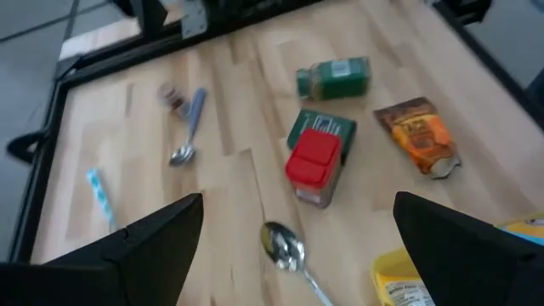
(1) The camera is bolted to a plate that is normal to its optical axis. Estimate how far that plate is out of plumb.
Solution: 59°
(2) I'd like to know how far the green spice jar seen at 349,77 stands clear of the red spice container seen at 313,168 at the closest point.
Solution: 11 cm
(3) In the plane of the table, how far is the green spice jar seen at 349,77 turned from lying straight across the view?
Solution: 1°
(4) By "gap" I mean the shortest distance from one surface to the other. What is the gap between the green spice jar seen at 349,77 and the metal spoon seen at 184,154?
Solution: 17 cm
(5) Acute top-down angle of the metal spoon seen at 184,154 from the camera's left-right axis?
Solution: 81°
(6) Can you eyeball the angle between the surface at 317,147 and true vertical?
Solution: 89°
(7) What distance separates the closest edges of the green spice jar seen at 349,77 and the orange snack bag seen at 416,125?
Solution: 3 cm
